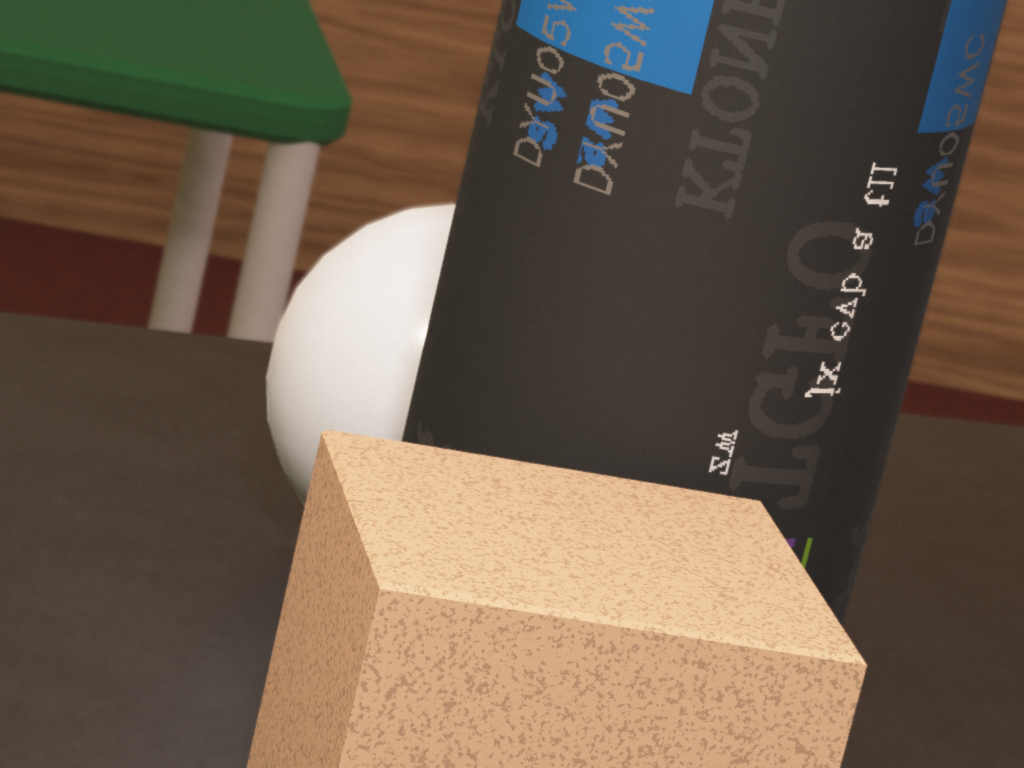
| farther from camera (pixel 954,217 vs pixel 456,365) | Pixel 954,217 |
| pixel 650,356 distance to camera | 62.4cm |
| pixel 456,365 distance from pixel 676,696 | 9.9cm |
